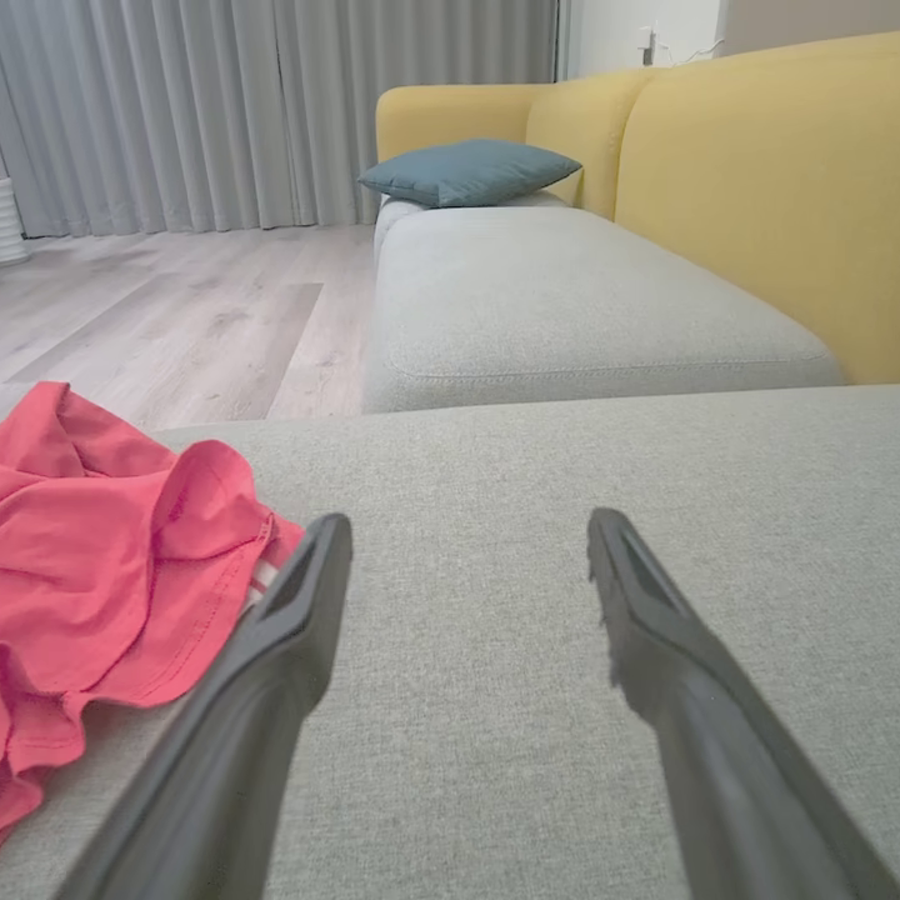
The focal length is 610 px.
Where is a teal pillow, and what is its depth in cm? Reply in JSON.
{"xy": [474, 173], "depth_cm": 162.2}
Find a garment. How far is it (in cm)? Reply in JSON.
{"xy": [41, 598], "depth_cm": 26.8}
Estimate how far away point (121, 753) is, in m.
0.229
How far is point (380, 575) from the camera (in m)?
0.307
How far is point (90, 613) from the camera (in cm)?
27.0
